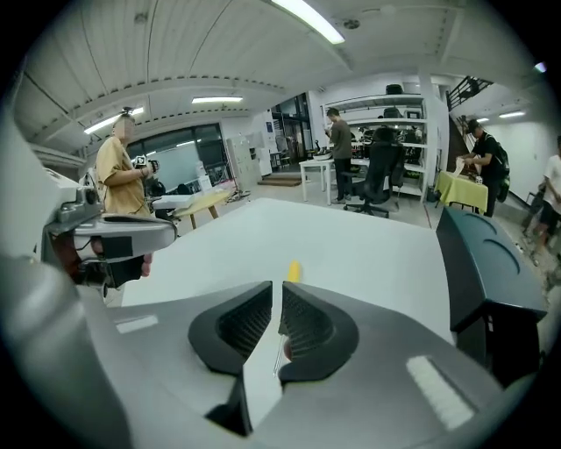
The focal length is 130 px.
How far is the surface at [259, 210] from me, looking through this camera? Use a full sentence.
The surface at [259, 210] appears at a camera distance of 50.4 centimeters.
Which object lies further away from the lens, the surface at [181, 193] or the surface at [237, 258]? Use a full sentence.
From the camera's viewpoint, the farther of the surface at [181, 193] and the surface at [237, 258] is the surface at [181, 193].
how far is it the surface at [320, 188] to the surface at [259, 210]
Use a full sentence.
The actual distance between the surface at [320, 188] and the surface at [259, 210] is close to 292.7 centimeters.
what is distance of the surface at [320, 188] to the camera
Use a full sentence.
Along the camera's viewing axis, the surface at [320, 188] is 312.9 centimeters out.
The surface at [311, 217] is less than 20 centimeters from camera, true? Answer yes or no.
no
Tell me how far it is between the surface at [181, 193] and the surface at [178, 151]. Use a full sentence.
Going straight from the surface at [181, 193] to the surface at [178, 151] covers 149.9 centimeters.
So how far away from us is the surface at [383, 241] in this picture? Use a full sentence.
The z-distance from the camera to the surface at [383, 241] is 23.7 centimeters.
